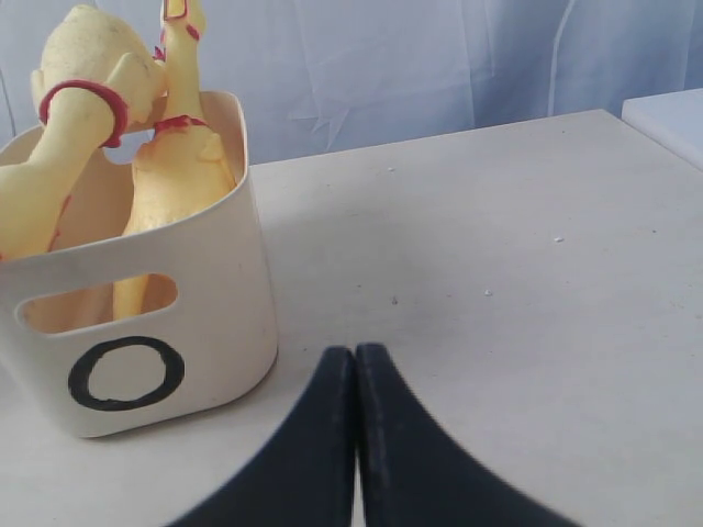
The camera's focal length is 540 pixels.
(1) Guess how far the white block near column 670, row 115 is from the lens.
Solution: Relative to the camera, the white block near column 670, row 115 sits at a depth of 642 mm.
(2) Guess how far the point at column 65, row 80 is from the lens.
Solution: Relative to the camera, the point at column 65, row 80 sits at a depth of 361 mm.
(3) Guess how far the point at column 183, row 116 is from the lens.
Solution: Relative to the camera, the point at column 183, row 116 sits at a depth of 434 mm.
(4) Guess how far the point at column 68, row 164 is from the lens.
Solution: Relative to the camera, the point at column 68, row 164 sits at a depth of 314 mm.
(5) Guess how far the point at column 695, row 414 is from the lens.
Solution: Relative to the camera, the point at column 695, row 414 sits at a depth of 327 mm.
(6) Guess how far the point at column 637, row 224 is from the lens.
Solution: Relative to the camera, the point at column 637, row 224 sits at a depth of 498 mm.
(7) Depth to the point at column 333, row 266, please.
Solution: The estimated depth of the point at column 333, row 266 from the camera is 489 mm.
